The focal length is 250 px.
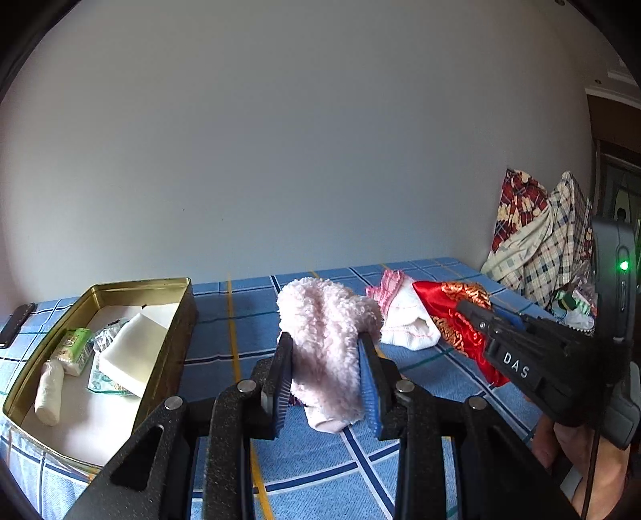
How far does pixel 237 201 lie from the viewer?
380 millimetres

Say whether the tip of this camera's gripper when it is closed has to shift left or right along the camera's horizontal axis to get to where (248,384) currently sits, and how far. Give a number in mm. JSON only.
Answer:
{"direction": "left", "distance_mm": 25}

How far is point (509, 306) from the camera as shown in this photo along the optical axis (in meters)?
0.37

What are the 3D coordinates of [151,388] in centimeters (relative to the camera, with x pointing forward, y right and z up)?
(14.1, -13.2, -8.7)

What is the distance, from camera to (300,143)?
376mm

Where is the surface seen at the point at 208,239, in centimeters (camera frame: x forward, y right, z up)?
(38.5, -19.5, 6.1)

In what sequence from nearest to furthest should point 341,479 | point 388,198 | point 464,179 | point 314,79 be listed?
point 341,479, point 314,79, point 388,198, point 464,179

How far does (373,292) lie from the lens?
34.5 centimetres

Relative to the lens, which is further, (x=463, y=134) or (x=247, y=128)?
(x=463, y=134)

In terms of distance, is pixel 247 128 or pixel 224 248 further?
pixel 224 248

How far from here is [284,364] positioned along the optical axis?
90 millimetres

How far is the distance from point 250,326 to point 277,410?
251 millimetres

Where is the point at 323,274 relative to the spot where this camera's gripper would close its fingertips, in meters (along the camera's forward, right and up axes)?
(0.335, 0.001, 0.037)

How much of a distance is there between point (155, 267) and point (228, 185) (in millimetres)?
194

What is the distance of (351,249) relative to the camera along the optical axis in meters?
0.49

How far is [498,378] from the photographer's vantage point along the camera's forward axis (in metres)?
0.13

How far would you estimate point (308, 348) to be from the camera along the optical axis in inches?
4.20

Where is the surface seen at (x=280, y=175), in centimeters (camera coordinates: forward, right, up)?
(38.8, -7.2, 17.0)

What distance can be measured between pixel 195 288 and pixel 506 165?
0.94 meters

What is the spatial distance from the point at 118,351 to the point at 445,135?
699 mm

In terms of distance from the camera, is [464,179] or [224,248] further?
[464,179]

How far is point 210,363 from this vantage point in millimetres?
238

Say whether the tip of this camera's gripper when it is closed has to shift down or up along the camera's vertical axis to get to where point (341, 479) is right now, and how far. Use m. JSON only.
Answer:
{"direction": "down", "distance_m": 0.113}

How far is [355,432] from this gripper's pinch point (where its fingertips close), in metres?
0.11

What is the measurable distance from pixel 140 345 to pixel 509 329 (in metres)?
0.30

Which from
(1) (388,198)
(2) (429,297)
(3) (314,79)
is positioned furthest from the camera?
(1) (388,198)

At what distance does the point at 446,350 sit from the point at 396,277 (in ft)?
0.41
